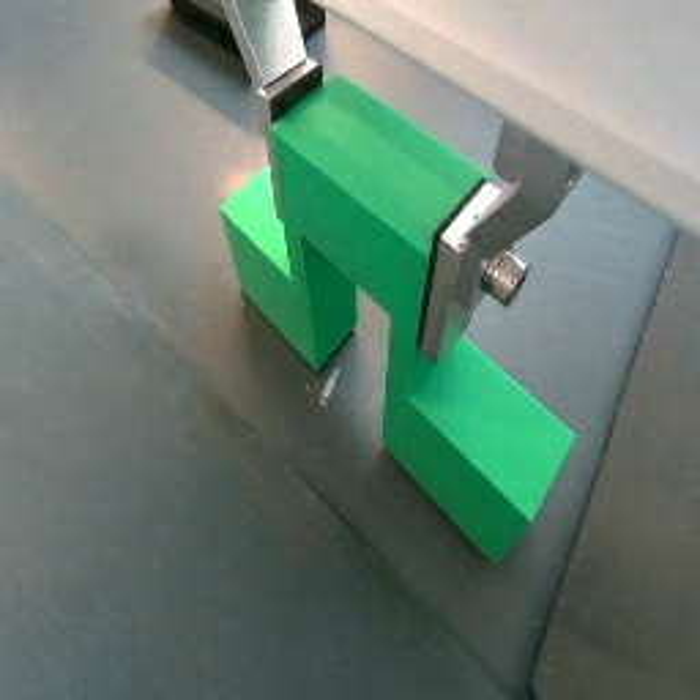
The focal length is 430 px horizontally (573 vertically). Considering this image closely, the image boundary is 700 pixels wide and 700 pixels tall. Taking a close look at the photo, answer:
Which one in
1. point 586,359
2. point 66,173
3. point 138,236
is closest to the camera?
point 586,359

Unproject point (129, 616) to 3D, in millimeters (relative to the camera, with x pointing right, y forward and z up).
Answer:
(-53, 106, -50)

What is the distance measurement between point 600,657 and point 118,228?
281 millimetres

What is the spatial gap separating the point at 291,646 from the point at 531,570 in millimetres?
110

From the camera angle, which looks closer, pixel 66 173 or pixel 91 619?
pixel 91 619

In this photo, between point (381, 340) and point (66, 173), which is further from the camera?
point (66, 173)

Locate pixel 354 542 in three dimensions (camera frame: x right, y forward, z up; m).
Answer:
(0.005, 0.165, -0.056)

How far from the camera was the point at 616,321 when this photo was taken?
22.6cm

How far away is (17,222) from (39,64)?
0.16 metres

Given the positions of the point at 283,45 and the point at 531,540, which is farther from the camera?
the point at 531,540

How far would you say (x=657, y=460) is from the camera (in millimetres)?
170

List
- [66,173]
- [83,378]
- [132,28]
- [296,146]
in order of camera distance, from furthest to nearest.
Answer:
1. [132,28]
2. [66,173]
3. [83,378]
4. [296,146]

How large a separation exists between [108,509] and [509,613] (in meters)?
0.15

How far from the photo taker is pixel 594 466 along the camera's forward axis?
19.5 centimetres

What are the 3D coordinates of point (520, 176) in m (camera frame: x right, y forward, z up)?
(0.040, 0.095, 0.029)

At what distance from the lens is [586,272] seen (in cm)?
24.0

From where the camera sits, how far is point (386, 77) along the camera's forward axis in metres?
0.31

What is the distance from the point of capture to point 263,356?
218 millimetres

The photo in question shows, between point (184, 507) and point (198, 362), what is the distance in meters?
0.09

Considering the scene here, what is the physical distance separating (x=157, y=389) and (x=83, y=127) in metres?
0.20

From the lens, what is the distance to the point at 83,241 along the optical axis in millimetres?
250

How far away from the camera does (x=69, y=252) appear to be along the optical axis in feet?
0.75

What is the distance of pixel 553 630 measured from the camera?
158mm
